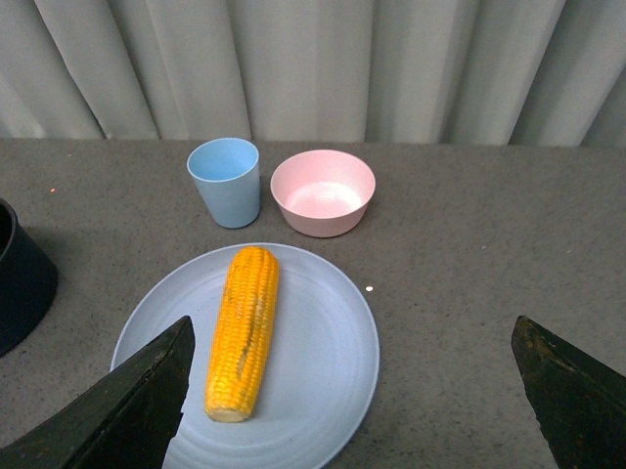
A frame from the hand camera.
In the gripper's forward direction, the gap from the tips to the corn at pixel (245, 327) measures 16.0 centimetres.
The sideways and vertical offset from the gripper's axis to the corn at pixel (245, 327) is 6.4 centimetres to the left and 15.0 centimetres down.
